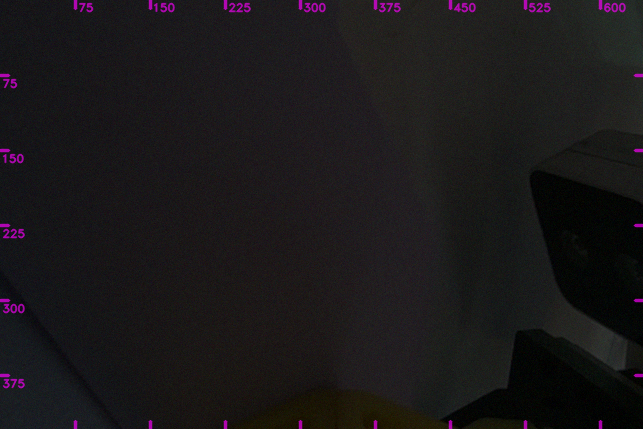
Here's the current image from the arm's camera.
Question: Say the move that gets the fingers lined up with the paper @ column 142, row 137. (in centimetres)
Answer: 2 cm to the left / 5 cm up

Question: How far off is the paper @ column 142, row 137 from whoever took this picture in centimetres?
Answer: 7 cm

